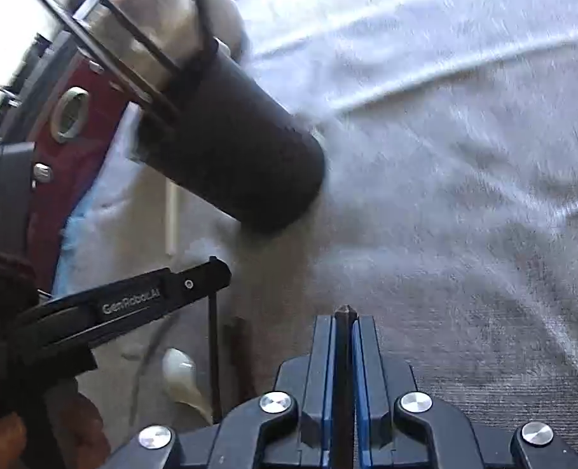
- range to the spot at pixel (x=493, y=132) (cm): 18.0
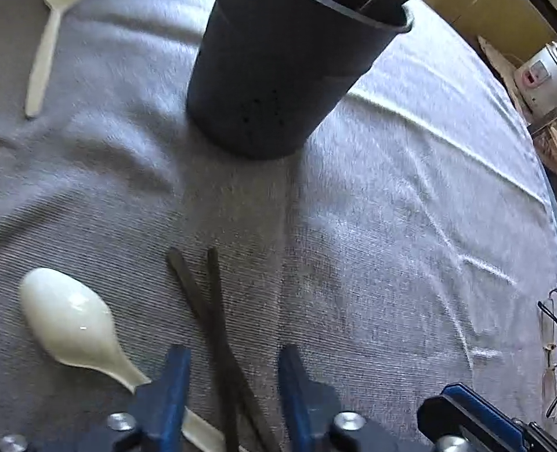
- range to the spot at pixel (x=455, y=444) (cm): 6.5
